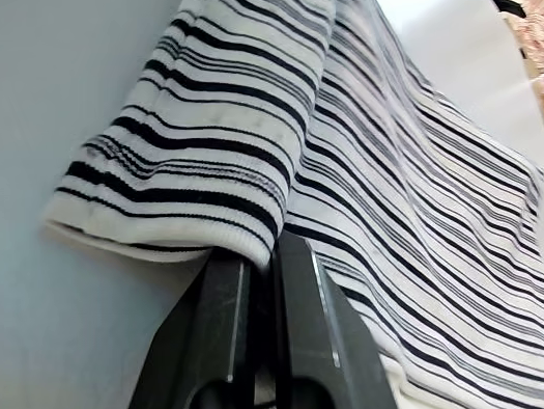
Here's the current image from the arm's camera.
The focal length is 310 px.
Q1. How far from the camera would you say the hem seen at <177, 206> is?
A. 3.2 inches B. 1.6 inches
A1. A

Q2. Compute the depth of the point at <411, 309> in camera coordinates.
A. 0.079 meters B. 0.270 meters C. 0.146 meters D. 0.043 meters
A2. C

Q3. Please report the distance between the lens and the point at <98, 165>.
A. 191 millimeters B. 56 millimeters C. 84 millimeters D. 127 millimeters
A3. C

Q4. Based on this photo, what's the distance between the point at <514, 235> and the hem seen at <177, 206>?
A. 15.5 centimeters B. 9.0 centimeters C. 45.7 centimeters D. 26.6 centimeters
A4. D

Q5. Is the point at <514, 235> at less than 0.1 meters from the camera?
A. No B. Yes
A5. A

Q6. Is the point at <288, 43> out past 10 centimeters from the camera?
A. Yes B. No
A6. A

